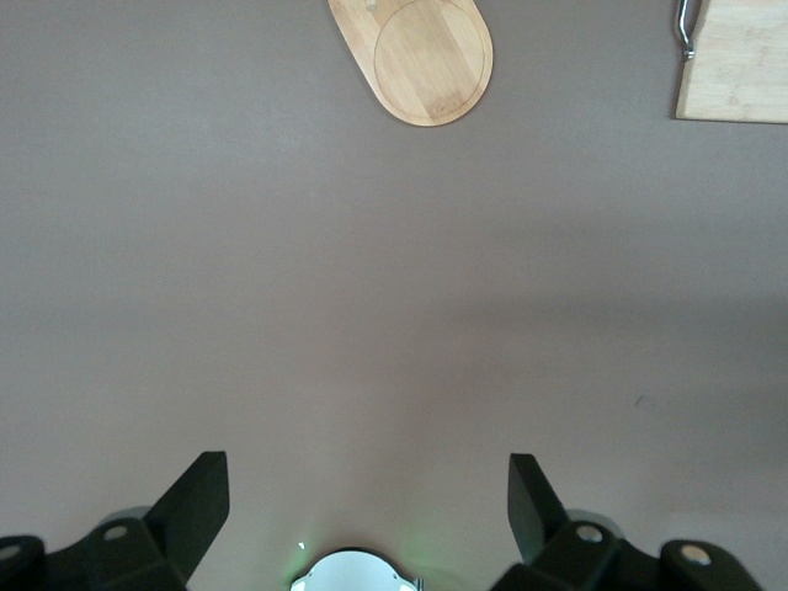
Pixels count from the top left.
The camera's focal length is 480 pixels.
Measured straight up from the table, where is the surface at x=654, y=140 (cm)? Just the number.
0.0

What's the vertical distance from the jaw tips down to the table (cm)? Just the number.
43.7

